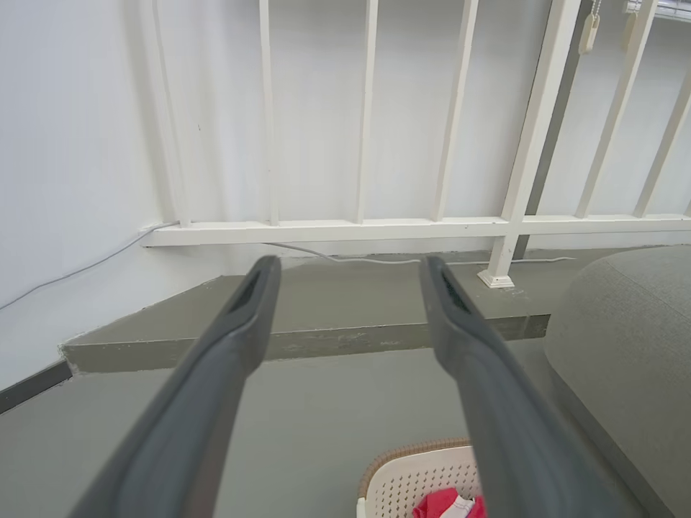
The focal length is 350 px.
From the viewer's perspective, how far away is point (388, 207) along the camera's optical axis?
3.495 feet

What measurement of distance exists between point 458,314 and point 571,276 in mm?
1108

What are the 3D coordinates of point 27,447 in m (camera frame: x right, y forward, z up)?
(-0.533, 0.557, -0.319)

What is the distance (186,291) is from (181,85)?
467 mm

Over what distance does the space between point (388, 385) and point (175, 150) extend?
2.065 ft

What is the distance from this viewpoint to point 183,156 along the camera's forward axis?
0.721 m

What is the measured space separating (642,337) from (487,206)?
0.700 meters

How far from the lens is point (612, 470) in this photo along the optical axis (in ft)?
1.771

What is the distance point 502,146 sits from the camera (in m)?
1.030

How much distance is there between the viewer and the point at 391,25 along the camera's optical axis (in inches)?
32.76

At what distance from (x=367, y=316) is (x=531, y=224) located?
469mm

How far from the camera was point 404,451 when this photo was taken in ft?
1.511

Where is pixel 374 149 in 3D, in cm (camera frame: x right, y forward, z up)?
(8.1, 97.3, 30.7)

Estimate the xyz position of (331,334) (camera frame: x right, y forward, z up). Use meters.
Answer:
(-0.030, 0.758, -0.162)

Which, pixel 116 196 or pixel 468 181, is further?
pixel 468 181

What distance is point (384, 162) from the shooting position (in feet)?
3.276

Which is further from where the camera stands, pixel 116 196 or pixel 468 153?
pixel 468 153

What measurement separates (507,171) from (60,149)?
3.611 feet

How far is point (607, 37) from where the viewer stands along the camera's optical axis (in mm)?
853

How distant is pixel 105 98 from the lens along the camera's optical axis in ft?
1.881

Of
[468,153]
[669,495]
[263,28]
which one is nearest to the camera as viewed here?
[669,495]

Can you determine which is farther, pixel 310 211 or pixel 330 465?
pixel 310 211

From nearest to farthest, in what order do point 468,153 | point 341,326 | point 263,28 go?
1. point 263,28
2. point 341,326
3. point 468,153
